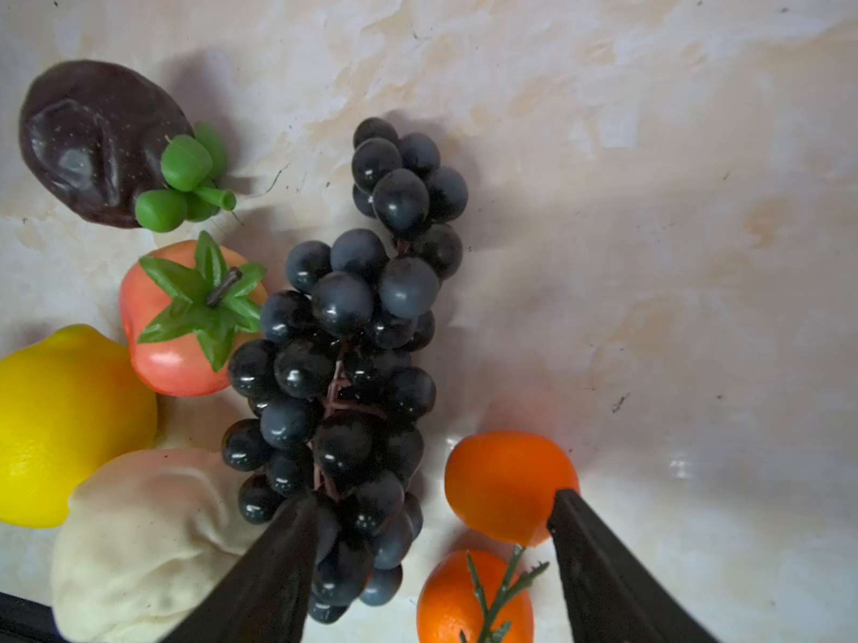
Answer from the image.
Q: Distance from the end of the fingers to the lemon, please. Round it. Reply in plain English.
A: The separation between the fingertips and the lemon measures 17 cm.
